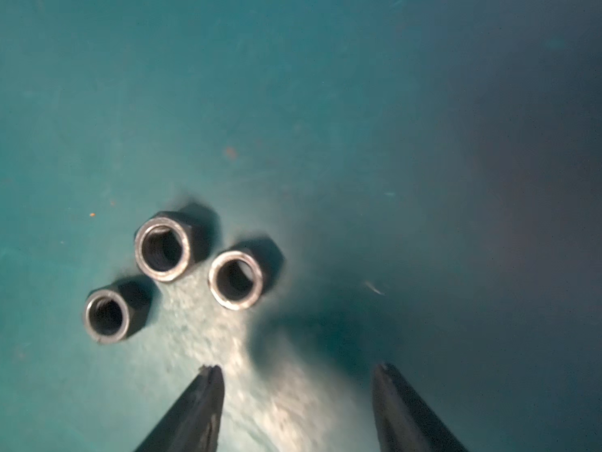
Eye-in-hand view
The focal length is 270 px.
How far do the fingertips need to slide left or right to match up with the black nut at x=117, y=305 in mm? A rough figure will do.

77 millimetres to the left, more or less.

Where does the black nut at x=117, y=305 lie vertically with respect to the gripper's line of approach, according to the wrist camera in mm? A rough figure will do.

Nudge it 13 millimetres up.

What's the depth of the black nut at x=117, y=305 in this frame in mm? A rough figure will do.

Close to 114 millimetres.

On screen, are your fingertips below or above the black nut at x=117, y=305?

In the image, the fingertips are below the black nut at x=117, y=305.

